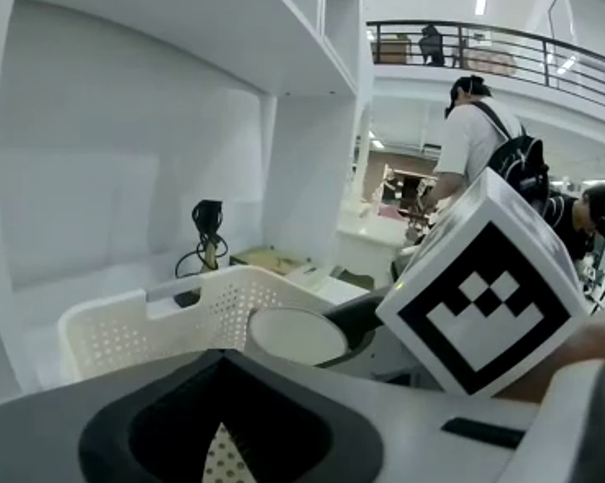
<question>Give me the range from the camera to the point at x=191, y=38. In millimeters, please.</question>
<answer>325 millimeters</answer>
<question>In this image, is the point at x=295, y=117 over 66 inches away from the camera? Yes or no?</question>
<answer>No</answer>
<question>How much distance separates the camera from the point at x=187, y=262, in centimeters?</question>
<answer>50.6 centimeters</answer>
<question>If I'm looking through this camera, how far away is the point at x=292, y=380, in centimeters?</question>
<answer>8.4 centimeters</answer>
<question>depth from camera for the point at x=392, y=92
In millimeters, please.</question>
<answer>3710 millimeters</answer>
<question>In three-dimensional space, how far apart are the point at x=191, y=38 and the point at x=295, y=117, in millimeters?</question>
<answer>400 millimeters</answer>
